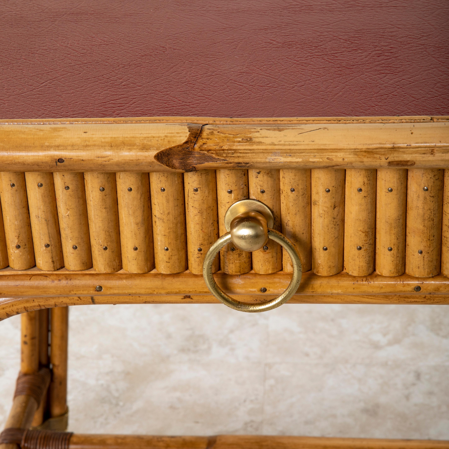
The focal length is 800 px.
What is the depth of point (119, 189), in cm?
58.0
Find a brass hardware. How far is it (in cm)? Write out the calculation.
Pixel: (251, 239)
Opposite edges: (245, 199), (257, 311)
Span in the image = sqrt((257 - 245)^2 + (311 - 199)^2) = 113 px
Real span: about 7.9 cm
Distance = focal length * real span / span in the image = 800 * 7.9 / 113 = 55.9 cm
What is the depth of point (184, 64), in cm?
63.5
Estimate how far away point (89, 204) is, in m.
0.586
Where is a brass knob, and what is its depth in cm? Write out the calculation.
Pixel: (249, 230)
Opposite edges: (248, 250), (250, 210)
Span in the image = sqrt((250 - 248)^2 + (250 - 210)^2) = 40 px
Real span: about 2.7 cm
Distance = focal length * real span / span in the image = 800 * 2.7 / 40 = 54.0 cm
